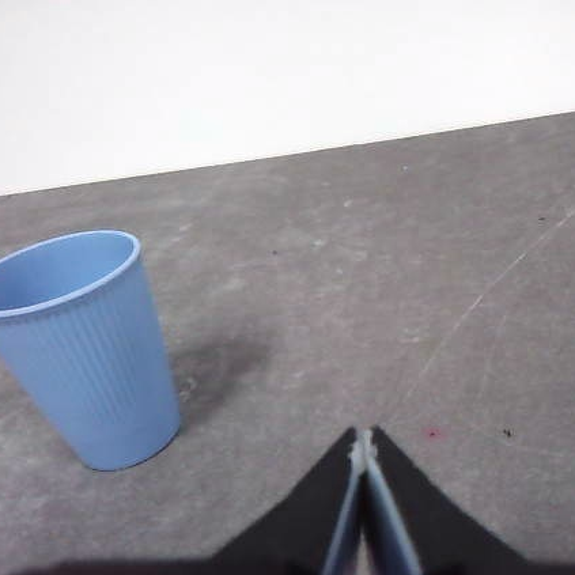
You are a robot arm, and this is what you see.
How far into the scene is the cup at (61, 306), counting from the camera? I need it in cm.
The distance from the camera to the cup at (61, 306) is 25.2 cm.

